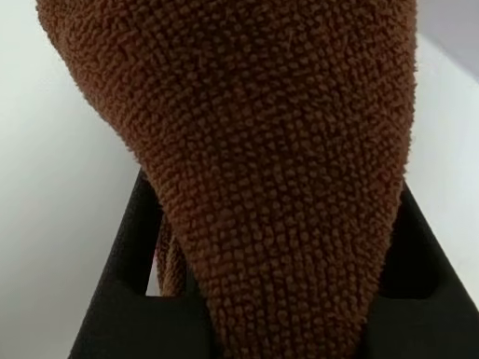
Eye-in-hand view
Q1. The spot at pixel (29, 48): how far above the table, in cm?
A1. 0.0

